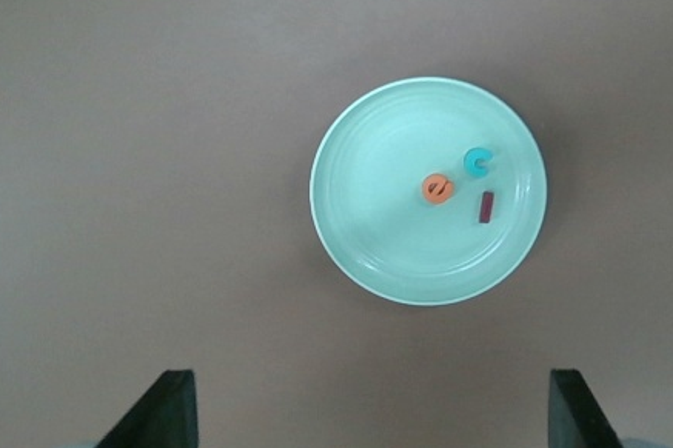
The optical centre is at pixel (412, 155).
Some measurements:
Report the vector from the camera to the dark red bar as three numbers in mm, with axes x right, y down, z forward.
(66, 35, 518)
